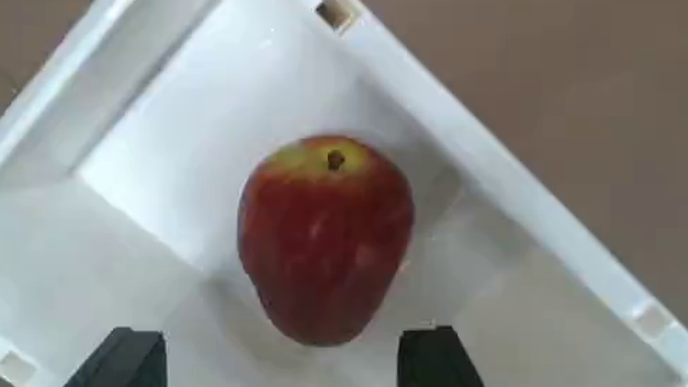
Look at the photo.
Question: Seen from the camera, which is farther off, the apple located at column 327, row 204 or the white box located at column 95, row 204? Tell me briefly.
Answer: The white box is further.

